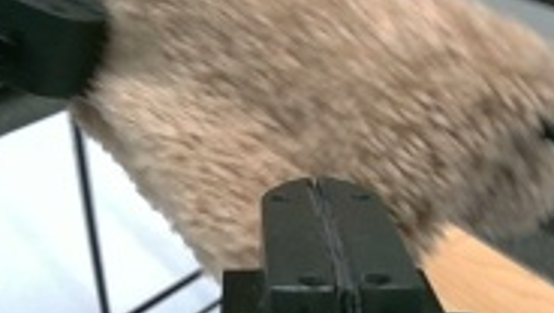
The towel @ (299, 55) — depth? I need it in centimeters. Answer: 14.7 centimeters.
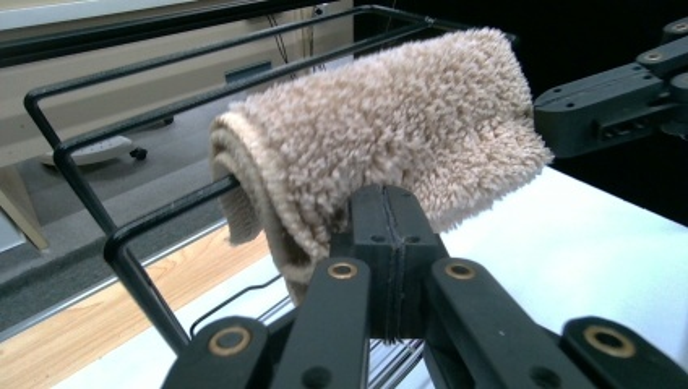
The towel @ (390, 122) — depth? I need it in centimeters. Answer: 11.1 centimeters.
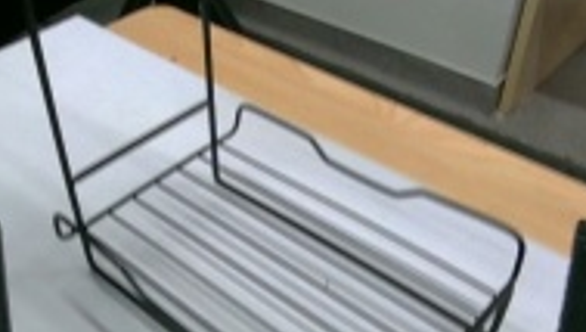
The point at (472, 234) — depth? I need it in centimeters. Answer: 41.1 centimeters.
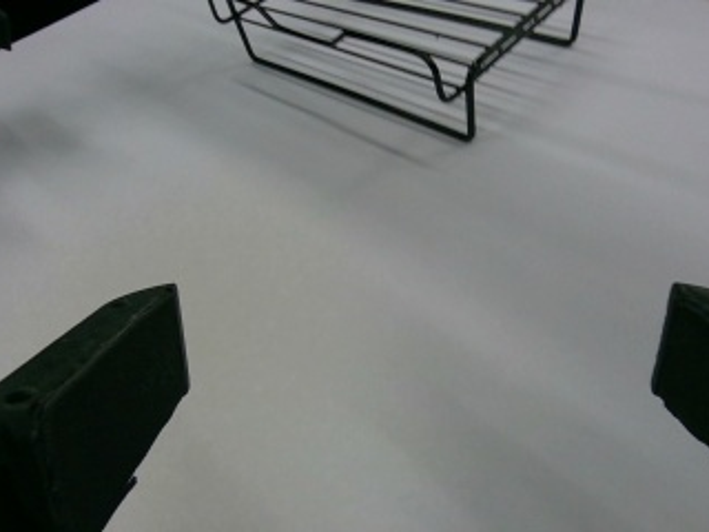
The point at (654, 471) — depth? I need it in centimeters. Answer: 14.2 centimeters.
